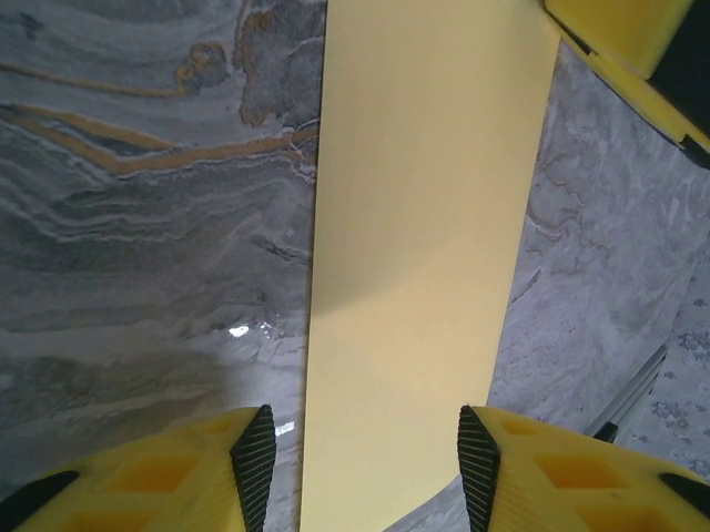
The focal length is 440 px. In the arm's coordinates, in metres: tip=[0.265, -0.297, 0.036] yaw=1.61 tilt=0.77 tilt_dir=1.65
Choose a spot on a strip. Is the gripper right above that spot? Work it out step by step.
Strip: at (427, 222)
Going straight down, the gripper lands at: (298, 378)
Offset right in the image ≈ 0.046 m
Offset up in the image ≈ 0.031 m
Image right, in the arm's axes = (cos(yaw), sin(yaw)) = (cos(1.61), sin(1.61)) = (-0.039, 0.999)
Image up, in the arm's axes = (-sin(yaw), cos(yaw)) = (-0.999, -0.039)
Move = offset right · image right + offset up · image up = 0.046 · (-0.039, 0.999) + 0.031 · (-0.999, -0.039) = (-0.033, 0.045) m
Target = tip + move = (0.265, -0.297) + (-0.033, 0.045) = (0.232, -0.252) m
Length of the move = √((-0.033)² + 0.045²) = 0.056 m
Lined up (within 0.02 m)? 0.056 ≥ 0.02, so no
